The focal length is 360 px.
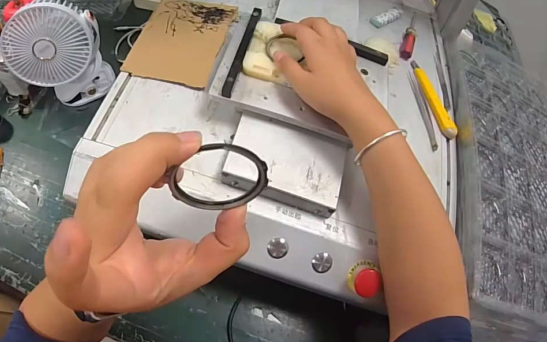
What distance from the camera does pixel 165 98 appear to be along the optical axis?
0.400 meters

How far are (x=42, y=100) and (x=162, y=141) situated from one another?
538 mm

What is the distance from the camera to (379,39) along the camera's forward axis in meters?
0.517

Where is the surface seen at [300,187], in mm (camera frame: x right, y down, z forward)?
(28, 16, 356)

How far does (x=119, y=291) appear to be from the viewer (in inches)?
4.88

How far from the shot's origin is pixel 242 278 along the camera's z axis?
0.460m

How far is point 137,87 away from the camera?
40.3 centimetres

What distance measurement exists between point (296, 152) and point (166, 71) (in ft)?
0.625

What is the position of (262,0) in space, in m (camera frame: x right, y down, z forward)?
(-0.001, -0.264, 0.515)

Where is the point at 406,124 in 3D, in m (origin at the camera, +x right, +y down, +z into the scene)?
(0.182, -0.062, 0.451)

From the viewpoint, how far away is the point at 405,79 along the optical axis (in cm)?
48.7

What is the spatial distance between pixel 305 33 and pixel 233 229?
0.258 meters

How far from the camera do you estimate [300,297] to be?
47.5 cm

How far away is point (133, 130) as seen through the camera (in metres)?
0.375

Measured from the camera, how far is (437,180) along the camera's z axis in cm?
42.2
